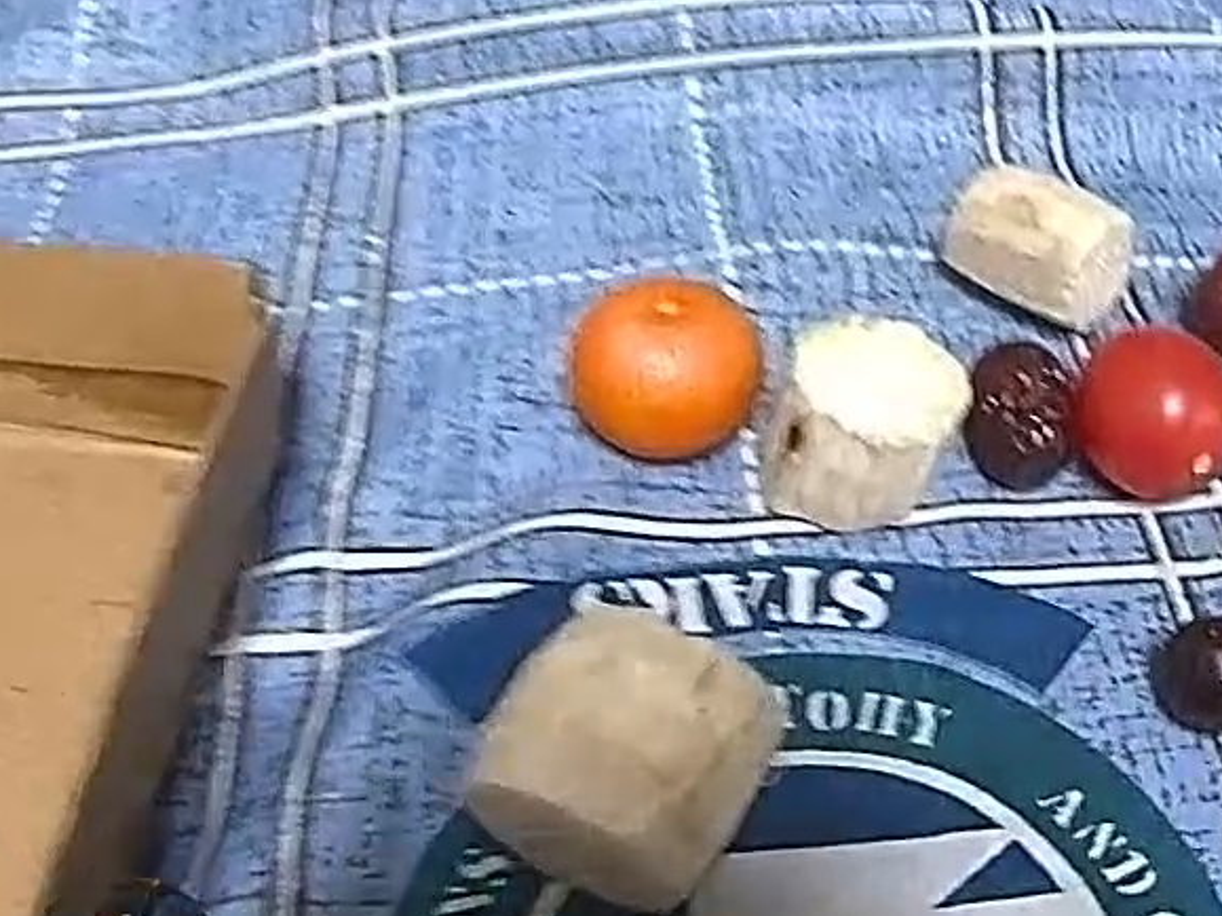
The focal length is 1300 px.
Q1. If the beige chunk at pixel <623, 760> and the red tomato at pixel <1163, 408> swapped places, which one would move leftward in the picture, the beige chunk or the red tomato at pixel <1163, 408>?
A1. the red tomato

Q2. If pixels are streamed from the bottom row upward, does the red tomato at pixel <1163, 408> arrive after the beige chunk?
A2. yes

Q3. Exchanging the red tomato at pixel <1163, 408> with the beige chunk, does the beige chunk travel toward the image's left or right side?
A3. right

Q4. Scanning upward from the bottom edge of the image, which of the red tomato at pixel <1163, 408> or the beige chunk do you hit first?
A4. the beige chunk

